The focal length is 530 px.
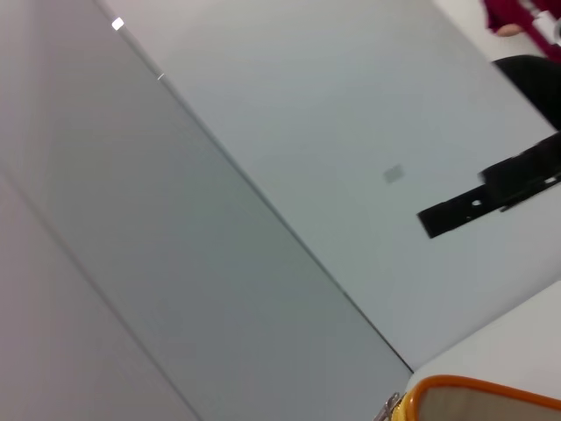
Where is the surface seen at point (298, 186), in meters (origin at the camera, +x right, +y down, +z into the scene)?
(0.036, -0.040, 0.808)

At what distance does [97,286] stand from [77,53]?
0.352 meters

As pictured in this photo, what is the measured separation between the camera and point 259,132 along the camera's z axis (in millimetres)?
808

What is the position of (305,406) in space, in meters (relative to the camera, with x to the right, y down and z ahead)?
(0.037, 0.232, 0.643)

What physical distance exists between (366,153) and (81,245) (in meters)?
0.401

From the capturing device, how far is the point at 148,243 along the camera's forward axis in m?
0.650

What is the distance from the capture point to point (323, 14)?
73.6 cm

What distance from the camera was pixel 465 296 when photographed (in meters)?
0.755

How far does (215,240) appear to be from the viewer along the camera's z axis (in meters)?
0.721

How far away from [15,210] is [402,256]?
509 millimetres

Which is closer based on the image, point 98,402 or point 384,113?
point 98,402

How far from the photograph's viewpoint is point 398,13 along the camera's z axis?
701 millimetres

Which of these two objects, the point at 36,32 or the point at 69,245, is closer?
the point at 69,245

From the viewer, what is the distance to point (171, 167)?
29.36 inches

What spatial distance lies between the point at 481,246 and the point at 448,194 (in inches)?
3.29

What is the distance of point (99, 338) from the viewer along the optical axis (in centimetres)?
53.7

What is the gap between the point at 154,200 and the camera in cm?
69.6

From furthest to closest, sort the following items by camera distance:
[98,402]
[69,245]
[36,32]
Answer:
[36,32] → [69,245] → [98,402]

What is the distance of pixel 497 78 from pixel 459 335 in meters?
0.357

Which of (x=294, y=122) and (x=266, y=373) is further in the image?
(x=294, y=122)

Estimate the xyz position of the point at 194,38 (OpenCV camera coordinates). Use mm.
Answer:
(-121, -263, 807)

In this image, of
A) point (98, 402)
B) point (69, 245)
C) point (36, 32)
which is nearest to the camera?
point (98, 402)

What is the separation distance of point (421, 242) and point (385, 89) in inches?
8.71
